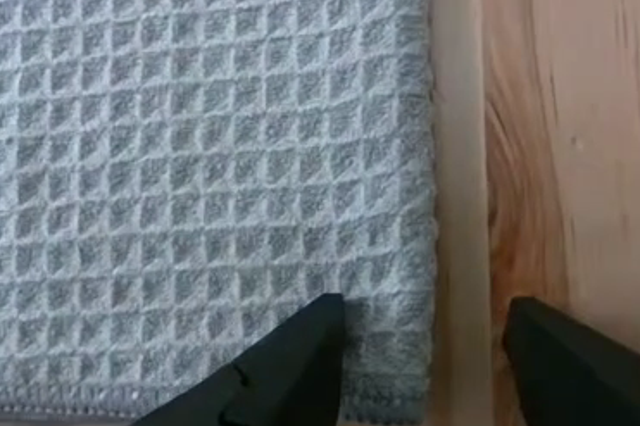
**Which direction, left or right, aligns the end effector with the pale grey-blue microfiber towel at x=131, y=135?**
Pretty sure it's left.

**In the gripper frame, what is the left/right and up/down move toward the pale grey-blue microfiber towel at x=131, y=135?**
It's 0.063 metres to the left and 0.034 metres up.

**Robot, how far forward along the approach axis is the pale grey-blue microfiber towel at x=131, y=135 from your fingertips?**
About 0.018 metres, forward only.

